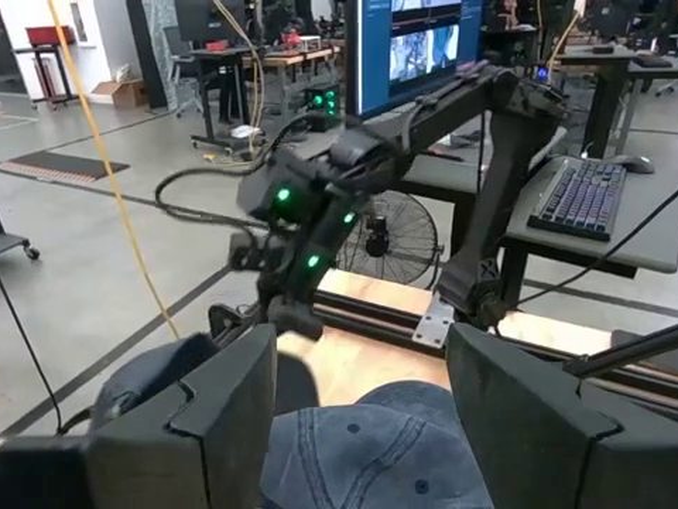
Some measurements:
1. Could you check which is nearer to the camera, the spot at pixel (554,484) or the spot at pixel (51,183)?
Going with the spot at pixel (554,484).
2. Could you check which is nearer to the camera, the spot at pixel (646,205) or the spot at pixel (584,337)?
Going with the spot at pixel (584,337).
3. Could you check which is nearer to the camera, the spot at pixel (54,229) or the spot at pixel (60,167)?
Going with the spot at pixel (54,229).
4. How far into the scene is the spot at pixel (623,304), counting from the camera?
Maybe 2.33 meters.
